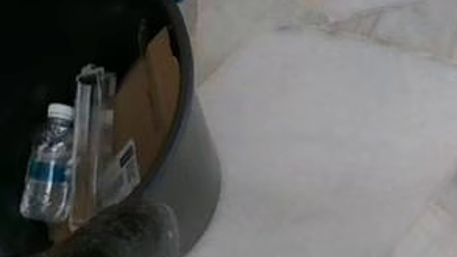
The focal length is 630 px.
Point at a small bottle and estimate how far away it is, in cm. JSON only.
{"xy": [47, 179], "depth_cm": 69.3}
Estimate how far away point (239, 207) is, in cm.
72.3
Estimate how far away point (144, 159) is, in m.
0.593
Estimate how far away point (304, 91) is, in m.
0.760
